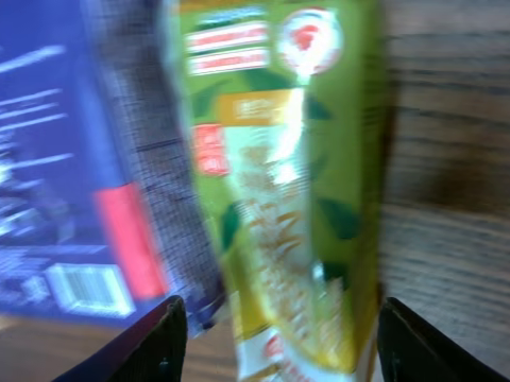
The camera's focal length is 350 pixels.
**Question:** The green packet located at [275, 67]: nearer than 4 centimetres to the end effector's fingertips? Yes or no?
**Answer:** No.

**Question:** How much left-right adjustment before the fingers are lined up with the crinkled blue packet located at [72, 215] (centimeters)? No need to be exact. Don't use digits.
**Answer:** Left by seven centimetres.

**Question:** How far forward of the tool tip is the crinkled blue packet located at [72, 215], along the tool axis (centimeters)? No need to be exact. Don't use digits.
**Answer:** Three centimetres.

